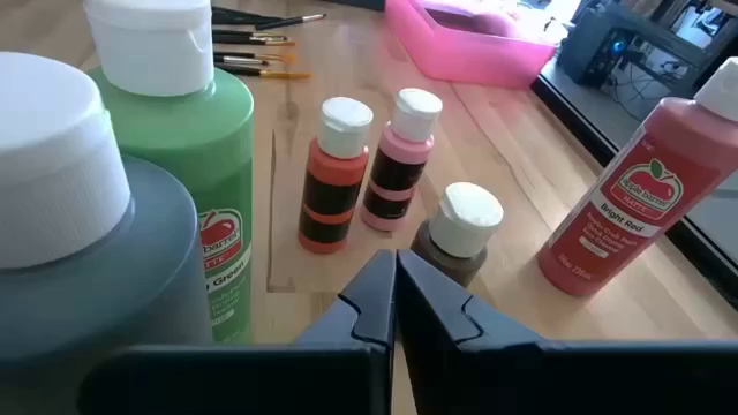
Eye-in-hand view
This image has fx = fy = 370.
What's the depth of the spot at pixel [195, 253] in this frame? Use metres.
It's about 0.076 m away.
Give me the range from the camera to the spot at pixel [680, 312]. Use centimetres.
I'd say 27.9 cm.
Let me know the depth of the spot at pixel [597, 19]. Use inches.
Its depth is about 117.9 in.
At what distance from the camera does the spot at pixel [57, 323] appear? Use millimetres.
56 mm from the camera.
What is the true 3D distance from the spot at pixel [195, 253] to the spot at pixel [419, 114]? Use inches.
About 6.3 in, straight-line.
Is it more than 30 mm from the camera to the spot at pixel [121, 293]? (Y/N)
Y
